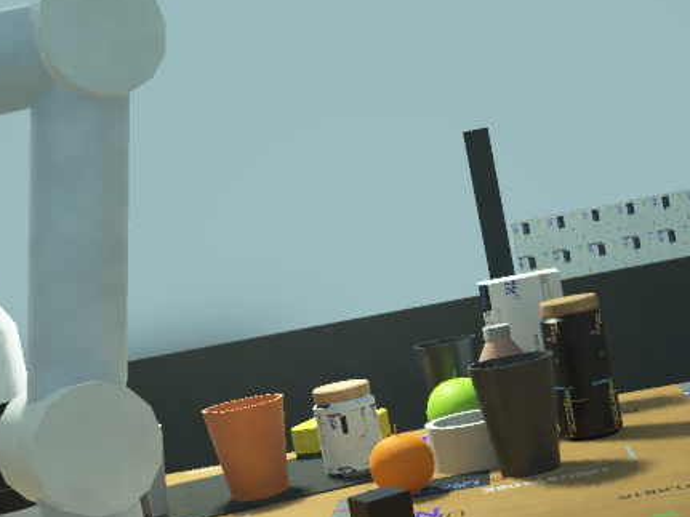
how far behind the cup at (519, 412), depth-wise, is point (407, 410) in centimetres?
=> My estimate is 71 cm.
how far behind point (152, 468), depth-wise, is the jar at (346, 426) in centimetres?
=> My estimate is 34 cm.
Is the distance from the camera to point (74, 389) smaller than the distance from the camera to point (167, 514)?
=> yes
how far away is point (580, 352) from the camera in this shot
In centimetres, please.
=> Looks like 129 cm.
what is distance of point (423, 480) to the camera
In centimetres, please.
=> Close to 119 cm.
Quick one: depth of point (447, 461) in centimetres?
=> Roughly 127 cm from the viewpoint.
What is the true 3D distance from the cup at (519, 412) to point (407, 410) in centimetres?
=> They're about 72 cm apart.
